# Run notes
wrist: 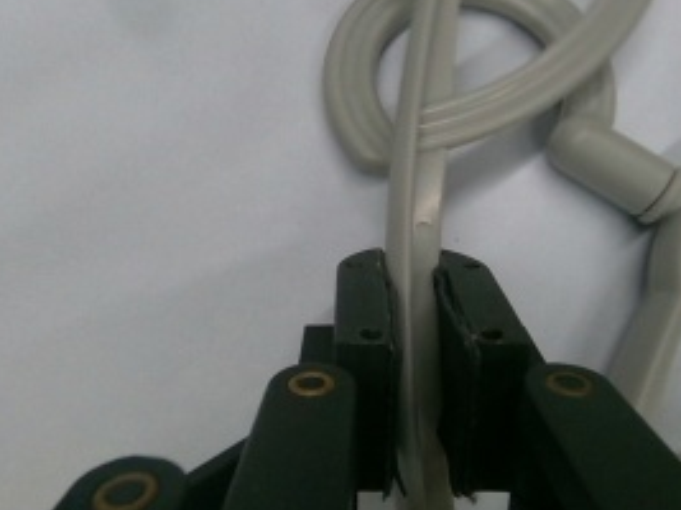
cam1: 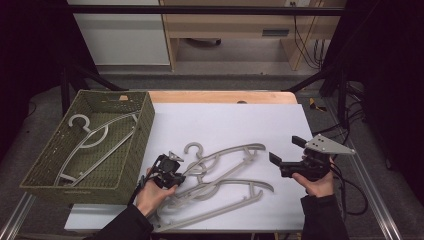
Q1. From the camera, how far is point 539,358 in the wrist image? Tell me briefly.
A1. Estimated at 2.9 inches.

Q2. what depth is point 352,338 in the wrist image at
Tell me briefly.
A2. I'd estimate 3.0 inches.

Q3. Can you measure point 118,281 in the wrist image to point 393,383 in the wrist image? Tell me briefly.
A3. 2.5 inches or so.

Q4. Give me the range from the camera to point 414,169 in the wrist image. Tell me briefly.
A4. Looks like 3.7 inches.

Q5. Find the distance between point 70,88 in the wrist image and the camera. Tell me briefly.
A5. It's 4.9 inches away.

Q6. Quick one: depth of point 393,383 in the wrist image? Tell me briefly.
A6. 3.1 inches from the camera.

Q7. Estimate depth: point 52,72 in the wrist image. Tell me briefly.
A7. Roughly 4.9 inches.

